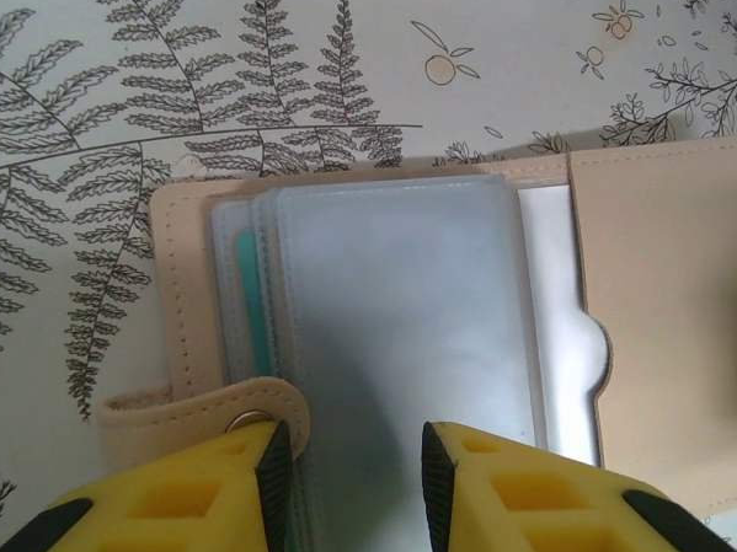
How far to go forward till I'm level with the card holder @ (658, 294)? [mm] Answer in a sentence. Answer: To be level with the card holder @ (658, 294), the gripper must still advance 44mm.
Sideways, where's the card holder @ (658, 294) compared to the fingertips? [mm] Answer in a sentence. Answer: The sideways correction needed to align the end effector with the card holder @ (658, 294) is 83mm to the right.
